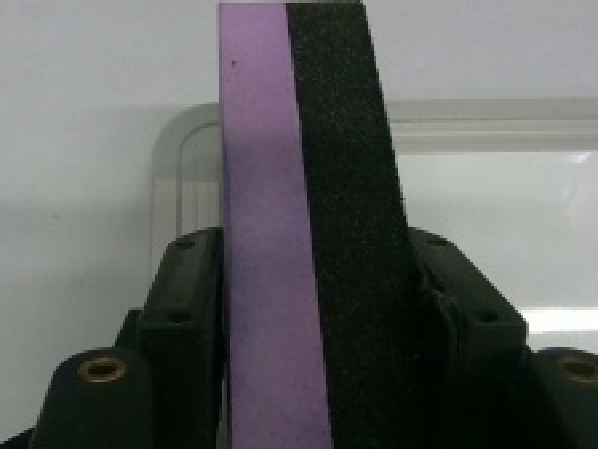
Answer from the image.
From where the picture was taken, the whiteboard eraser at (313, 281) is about 70 mm away.
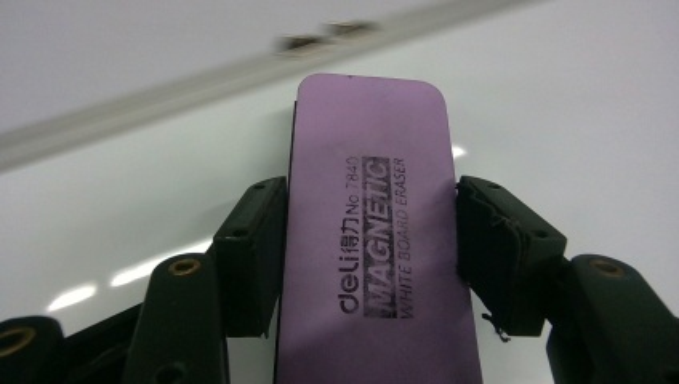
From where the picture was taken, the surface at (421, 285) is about 83 mm away.
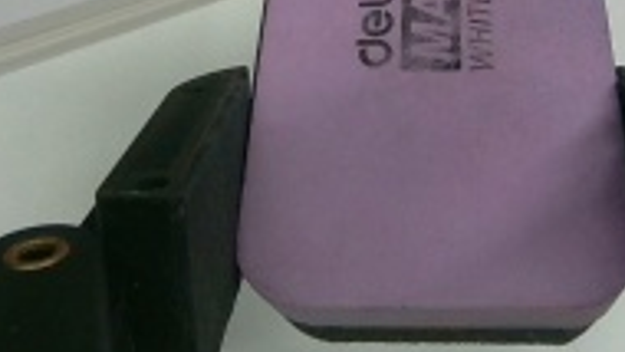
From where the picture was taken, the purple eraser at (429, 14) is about 99 mm away.
